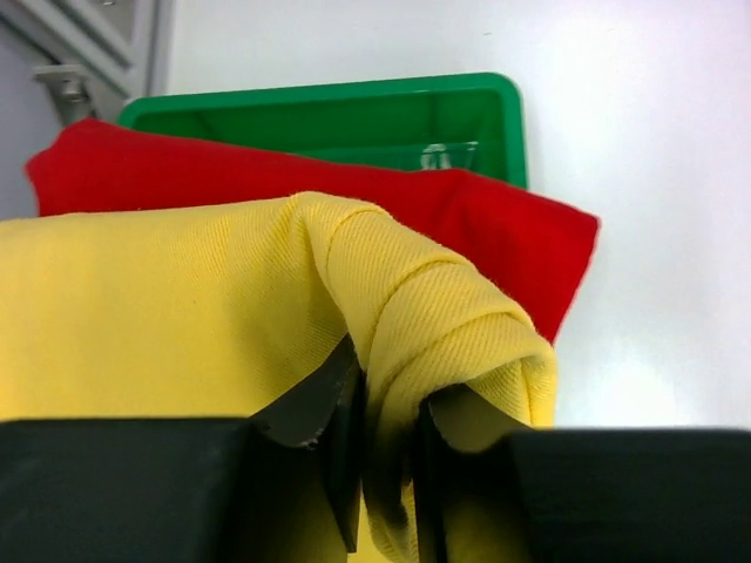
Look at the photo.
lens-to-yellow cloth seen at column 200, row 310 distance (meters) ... 0.15
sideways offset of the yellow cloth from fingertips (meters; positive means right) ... -0.06
